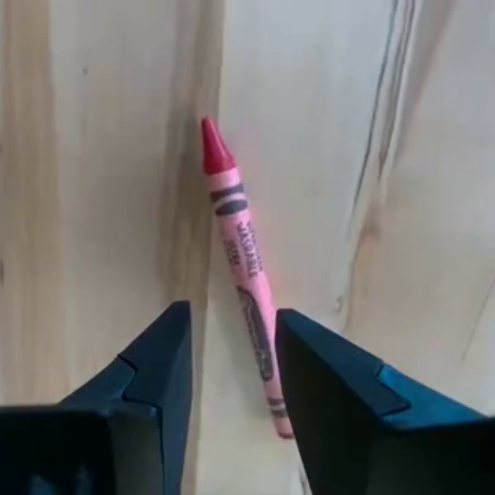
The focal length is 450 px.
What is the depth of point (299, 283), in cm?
12.3
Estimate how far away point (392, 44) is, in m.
0.101
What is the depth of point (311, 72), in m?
0.106
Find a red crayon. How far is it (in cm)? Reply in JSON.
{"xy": [242, 268], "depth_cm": 11.9}
